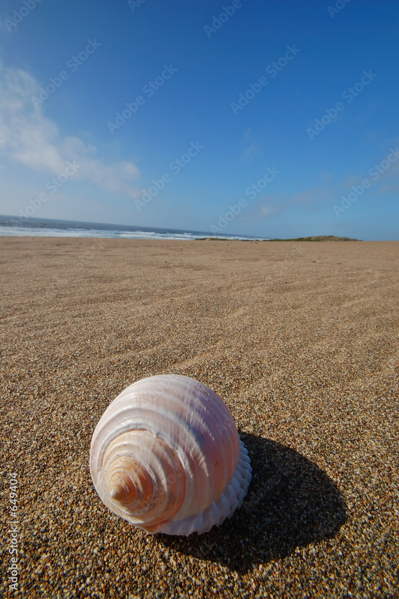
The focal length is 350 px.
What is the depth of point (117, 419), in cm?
18.0
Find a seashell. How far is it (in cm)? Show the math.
Position in the image: (169, 457)
Edges: (117, 396), (223, 520)
Span in the image = √((223 − 117)² + (520 − 396)²) = 163 px
True span ≈ 8.0 cm
Distance = focal length × true span / span in the image = 350 × 8.0 / 163 = 17.2 cm
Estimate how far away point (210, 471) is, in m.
0.172
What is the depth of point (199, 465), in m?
0.169
